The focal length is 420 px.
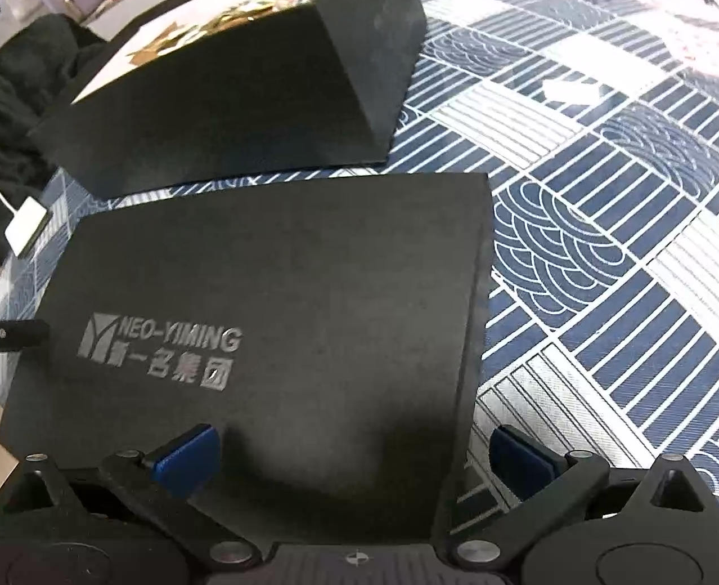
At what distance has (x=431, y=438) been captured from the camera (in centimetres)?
11.8

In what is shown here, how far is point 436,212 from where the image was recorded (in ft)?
0.515

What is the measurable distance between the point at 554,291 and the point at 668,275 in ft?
0.204

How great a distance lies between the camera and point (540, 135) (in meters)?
0.231

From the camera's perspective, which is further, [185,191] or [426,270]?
[185,191]

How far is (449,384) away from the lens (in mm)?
124

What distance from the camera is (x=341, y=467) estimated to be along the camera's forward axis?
120mm

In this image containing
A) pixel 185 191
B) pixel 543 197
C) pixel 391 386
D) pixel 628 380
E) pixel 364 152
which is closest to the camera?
pixel 391 386

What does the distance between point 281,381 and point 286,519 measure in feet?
0.154

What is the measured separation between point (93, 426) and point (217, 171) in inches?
7.77

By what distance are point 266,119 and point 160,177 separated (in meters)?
0.131

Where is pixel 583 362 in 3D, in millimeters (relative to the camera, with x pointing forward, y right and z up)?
(163, 97, -29)

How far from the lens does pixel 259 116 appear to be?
0.228 meters

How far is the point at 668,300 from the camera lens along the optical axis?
0.523 ft

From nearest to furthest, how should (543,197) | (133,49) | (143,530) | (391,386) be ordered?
1. (143,530)
2. (391,386)
3. (543,197)
4. (133,49)

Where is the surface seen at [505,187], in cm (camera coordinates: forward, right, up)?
(22.0, 8.1, 5.9)

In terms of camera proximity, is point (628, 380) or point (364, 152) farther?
point (364, 152)

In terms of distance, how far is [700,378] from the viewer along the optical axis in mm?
137

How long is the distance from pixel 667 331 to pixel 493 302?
8.6cm

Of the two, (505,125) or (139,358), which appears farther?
(505,125)

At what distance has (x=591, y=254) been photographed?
185mm

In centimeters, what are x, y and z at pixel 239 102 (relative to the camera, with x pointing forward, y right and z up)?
(21.9, -6.8, 11.1)

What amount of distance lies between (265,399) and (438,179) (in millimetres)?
107
